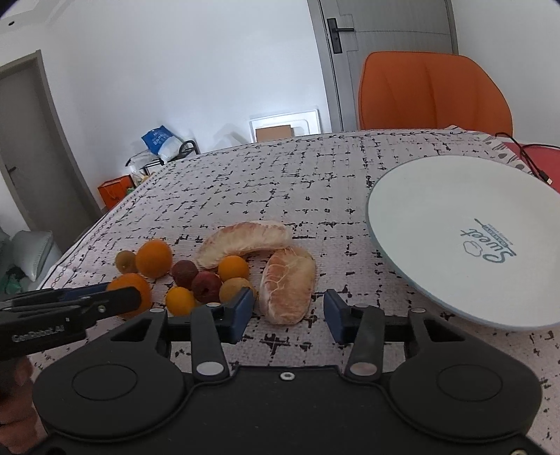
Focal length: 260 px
camera to the spot at (248, 29) distance pls
Measure in inches.
The range from the camera to the spot at (248, 29) is 48.9 inches.
How far is the peeled pomelo segment @ (289, 285) from where the picture was taken? Measure in inches.
The camera is separated from the peeled pomelo segment @ (289, 285) by 6.8 inches.
How far is the spot at (182, 367) from where the picture was taken? Measure in inches.
Relative to the camera, the spot at (182, 367) sits at a depth of 5.8 inches.
Tell me how far into the scene the spot at (86, 151) sits, measured from the camera. Measure in inches.
The camera is separated from the spot at (86, 151) by 76.6 inches.
